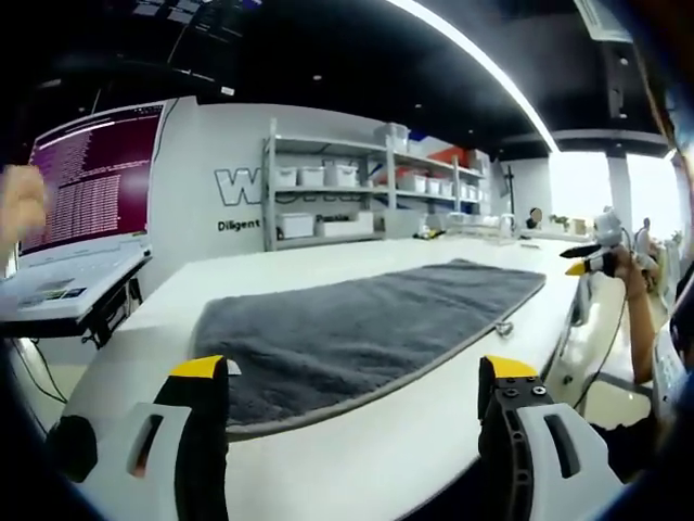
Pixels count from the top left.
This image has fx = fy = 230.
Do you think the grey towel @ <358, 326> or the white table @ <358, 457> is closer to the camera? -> Of the grey towel @ <358, 326> and the white table @ <358, 457>, the camera is closer to the white table.
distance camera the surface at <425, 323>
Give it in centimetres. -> The surface at <425, 323> is at a depth of 29.5cm.
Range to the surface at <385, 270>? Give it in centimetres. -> The surface at <385, 270> sits 63.1cm from the camera.
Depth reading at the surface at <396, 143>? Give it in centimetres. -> The camera sees the surface at <396, 143> at a depth of 288.0cm.
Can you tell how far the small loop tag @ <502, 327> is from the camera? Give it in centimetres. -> Measured from the camera, the small loop tag @ <502, 327> is 25.2cm away.
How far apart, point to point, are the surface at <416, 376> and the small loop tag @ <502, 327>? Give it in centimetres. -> The straight-line distance between the surface at <416, 376> and the small loop tag @ <502, 327> is 15.6cm.
